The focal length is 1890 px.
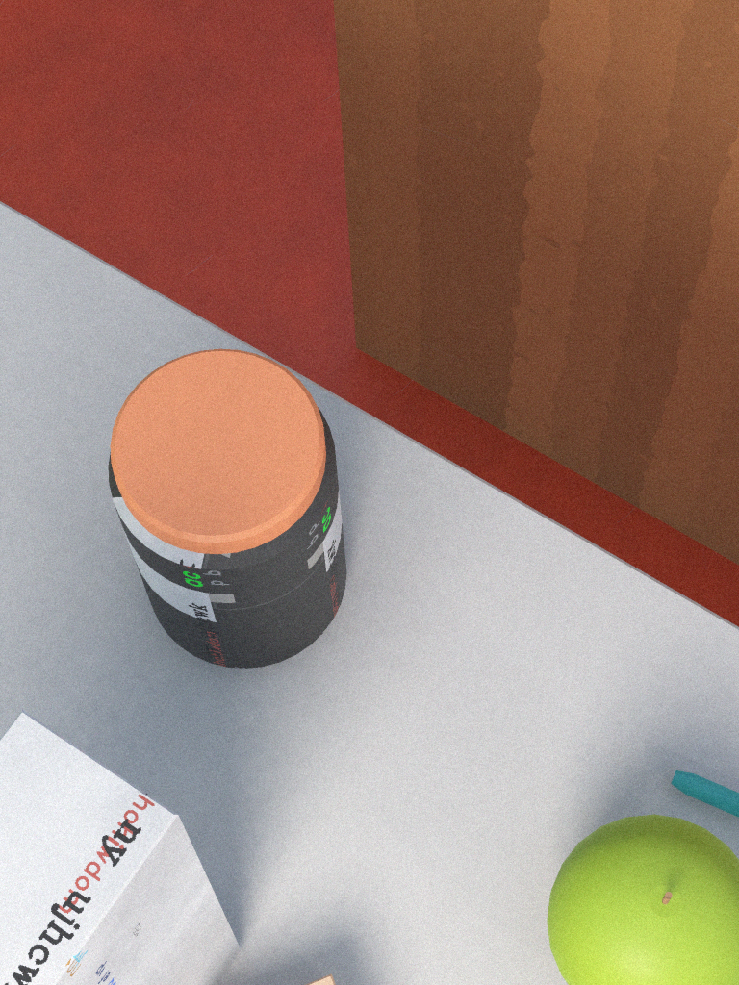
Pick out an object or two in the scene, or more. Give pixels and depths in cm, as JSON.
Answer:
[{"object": "jar", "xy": [231, 506], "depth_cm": 69.1}]

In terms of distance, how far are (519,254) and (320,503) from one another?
74.6 cm

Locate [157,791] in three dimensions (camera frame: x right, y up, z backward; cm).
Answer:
(-8.9, -12.5, -79.1)

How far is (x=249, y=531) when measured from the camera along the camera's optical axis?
68.7 cm

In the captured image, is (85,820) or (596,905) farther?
(596,905)

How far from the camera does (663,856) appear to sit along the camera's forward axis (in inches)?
27.60

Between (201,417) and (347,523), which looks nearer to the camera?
(201,417)

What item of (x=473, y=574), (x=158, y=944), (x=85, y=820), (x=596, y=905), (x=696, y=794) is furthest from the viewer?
(x=473, y=574)

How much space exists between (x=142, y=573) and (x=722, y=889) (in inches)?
10.06

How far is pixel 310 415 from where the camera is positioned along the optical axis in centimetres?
70.5

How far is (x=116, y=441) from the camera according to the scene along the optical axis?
70.3 centimetres

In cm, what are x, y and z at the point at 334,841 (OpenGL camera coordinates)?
(-1.4, -14.4, -78.0)

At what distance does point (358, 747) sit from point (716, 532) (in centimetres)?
87.5

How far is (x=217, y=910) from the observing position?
26.95 inches

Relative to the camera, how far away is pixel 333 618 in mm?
812

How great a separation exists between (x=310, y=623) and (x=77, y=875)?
245 mm

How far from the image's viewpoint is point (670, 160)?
121.0 centimetres

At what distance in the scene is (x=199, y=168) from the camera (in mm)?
1822
